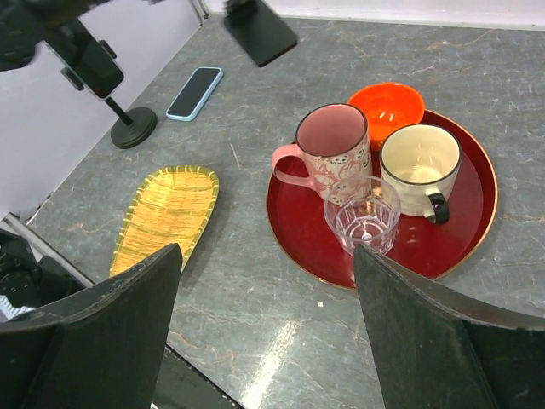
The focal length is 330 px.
[request] Is the orange bowl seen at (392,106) found on the right side of the jaws from the camera's view? (Y/N)
[reply] Y.
[request] What is the distance that the fingertips are from the cream mug seen at (421,155)?
[reply] 35.0 cm.
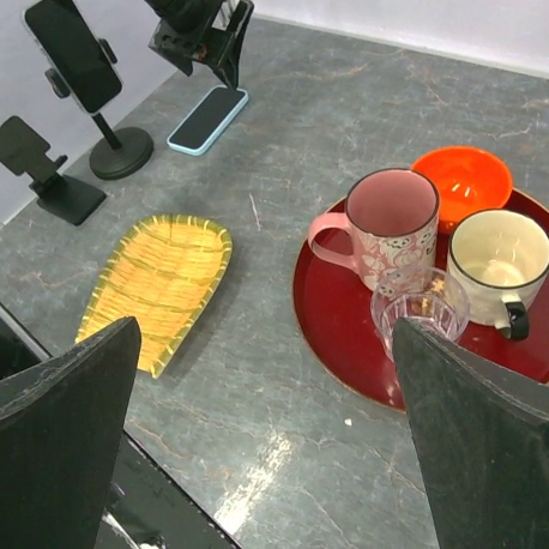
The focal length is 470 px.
[request] Is the pink mug seen at (388,219) found on the right side of the jaws from the camera's view? (Y/N)
[reply] Y.
[request] What is the distance that the fingertips are from the cream mug seen at (501,249)?
[reply] 39.7 cm.
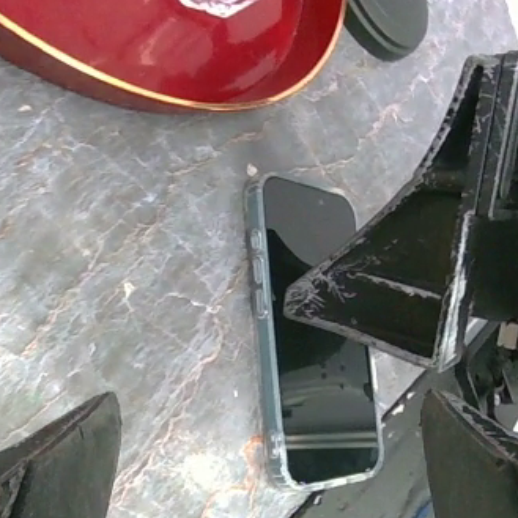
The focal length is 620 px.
[request] Is the phone found on the right side of the jaws from the camera's view? (Y/N)
[reply] Y.
